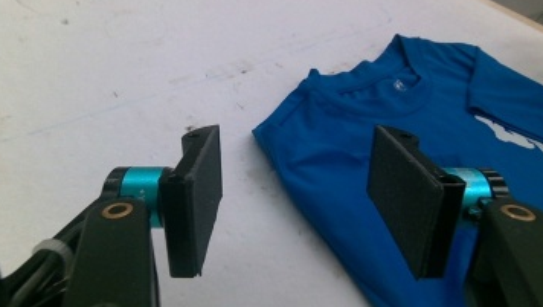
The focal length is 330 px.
The distance between the lens and the shirt near <417, 126> is 24.9 cm.
As the crow flies, the shirt near <417, 126> to the point at <240, 80> is 13.7 cm.
In this image, the depth of the point at <424, 121> is roughly 25.4 cm.
Measured from the camera, the point at <16, 19> is 25.1 cm away.
When the point at <165, 130> and the point at <491, 121> are compared by camera distance, the farther is the point at <491, 121>.
